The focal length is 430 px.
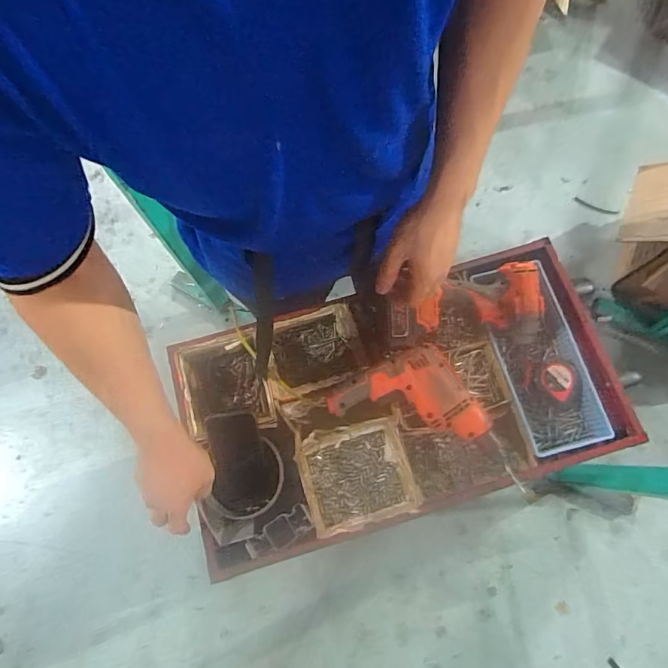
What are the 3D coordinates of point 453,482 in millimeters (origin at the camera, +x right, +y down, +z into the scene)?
(187, 232, 670)

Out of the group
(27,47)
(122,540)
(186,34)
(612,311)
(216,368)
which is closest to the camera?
(27,47)

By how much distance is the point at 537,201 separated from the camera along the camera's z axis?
152.2 centimetres

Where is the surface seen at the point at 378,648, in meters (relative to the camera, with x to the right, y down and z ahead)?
(0.117, 0.836, 1.141)

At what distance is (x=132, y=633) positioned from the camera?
3.790 ft

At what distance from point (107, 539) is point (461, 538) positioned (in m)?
1.029

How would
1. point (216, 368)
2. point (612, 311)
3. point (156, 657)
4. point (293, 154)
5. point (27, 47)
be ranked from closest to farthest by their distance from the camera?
point (27, 47) → point (293, 154) → point (216, 368) → point (156, 657) → point (612, 311)

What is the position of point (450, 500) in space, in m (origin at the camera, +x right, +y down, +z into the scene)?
(0.181, 0.258, 0.663)

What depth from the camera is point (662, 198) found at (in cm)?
127.5

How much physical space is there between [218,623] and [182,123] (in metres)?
1.309

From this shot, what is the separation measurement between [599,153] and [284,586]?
1.842 m

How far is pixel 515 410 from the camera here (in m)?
0.662

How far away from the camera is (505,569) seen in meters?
1.191

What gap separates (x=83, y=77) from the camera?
0.207 meters

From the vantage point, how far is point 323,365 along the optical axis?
0.710 m

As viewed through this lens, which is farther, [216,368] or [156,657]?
[156,657]

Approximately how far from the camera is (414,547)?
48.66 inches

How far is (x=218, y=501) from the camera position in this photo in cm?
62.9

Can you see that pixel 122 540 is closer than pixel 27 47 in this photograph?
No

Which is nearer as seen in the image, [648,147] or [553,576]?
[553,576]

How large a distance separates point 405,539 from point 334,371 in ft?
2.595

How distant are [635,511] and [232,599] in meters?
1.153

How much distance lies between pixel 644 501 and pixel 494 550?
0.444m
